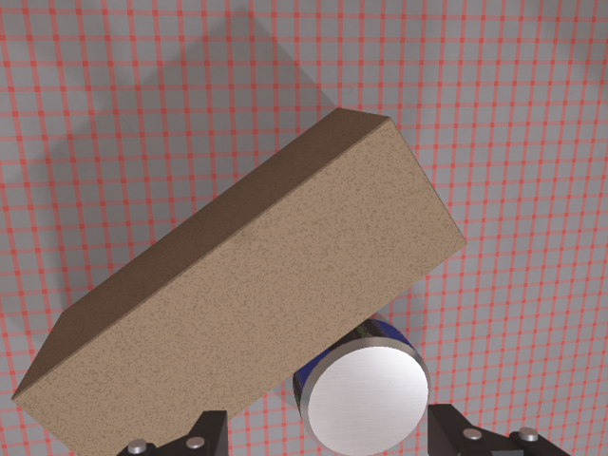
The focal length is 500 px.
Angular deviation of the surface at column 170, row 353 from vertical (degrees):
90
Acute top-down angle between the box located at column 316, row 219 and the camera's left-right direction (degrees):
35
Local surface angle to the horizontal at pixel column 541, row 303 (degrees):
0
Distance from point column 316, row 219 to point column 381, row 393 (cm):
14.7
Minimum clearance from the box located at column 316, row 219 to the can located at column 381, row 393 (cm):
3.8
